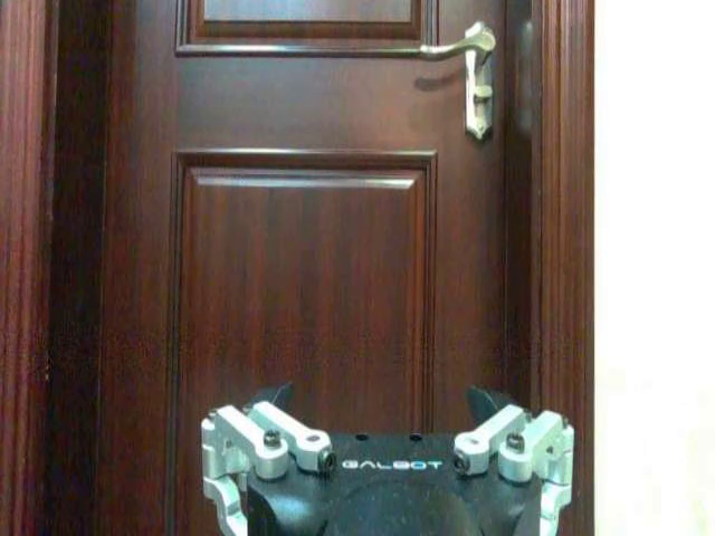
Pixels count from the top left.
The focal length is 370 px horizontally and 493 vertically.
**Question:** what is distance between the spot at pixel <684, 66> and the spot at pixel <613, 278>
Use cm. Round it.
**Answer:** Somewhere around 25 cm.

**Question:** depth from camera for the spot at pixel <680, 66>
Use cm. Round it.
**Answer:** Estimated at 52 cm.

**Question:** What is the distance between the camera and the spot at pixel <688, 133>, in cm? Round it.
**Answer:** About 51 cm.

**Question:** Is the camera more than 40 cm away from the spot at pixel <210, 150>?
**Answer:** yes

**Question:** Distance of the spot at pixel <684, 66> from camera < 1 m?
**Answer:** yes

